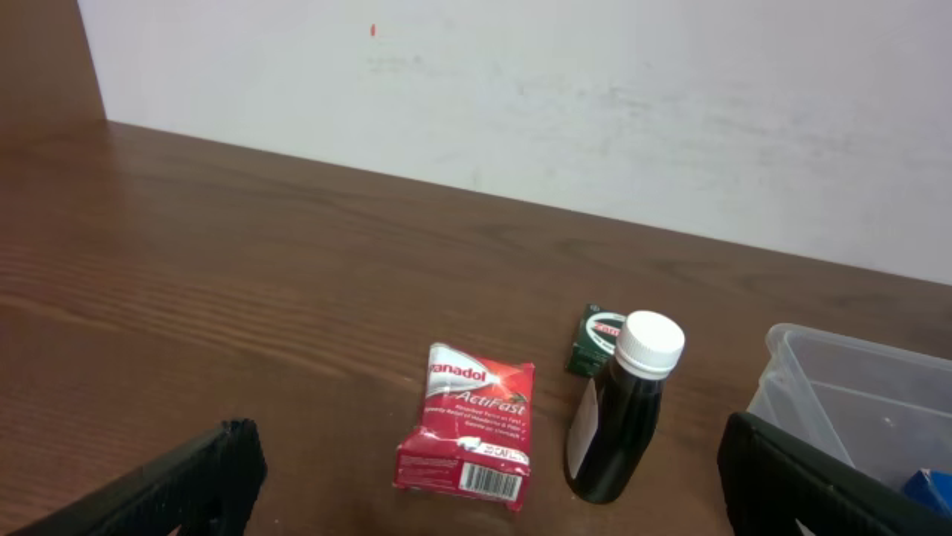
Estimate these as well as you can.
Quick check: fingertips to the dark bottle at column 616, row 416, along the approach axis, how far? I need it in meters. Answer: Roughly 0.113 m ahead of the tips.
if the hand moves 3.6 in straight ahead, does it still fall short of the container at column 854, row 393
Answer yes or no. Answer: Yes.
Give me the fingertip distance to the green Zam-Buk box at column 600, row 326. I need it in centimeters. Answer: 29.3 cm from the fingertips.
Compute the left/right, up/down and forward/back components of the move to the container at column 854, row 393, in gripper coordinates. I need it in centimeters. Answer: The fingertips will meet the container at column 854, row 393 after a gripper-frame move of 22.4 cm to the right, 12.0 cm down and 15.4 cm forward.
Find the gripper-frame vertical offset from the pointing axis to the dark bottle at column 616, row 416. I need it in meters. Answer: The up/down move of the end effector in its own frame that lines it up with the dark bottle at column 616, row 416 is 0.099 m down.
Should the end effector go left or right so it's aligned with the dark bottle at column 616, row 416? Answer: Right.
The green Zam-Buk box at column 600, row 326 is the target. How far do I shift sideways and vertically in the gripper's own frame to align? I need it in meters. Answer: Go 0.092 m to the right and 0.132 m down.
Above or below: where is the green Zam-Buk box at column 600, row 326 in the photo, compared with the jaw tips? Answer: The green Zam-Buk box at column 600, row 326 appears above the jaw tips in the photo.
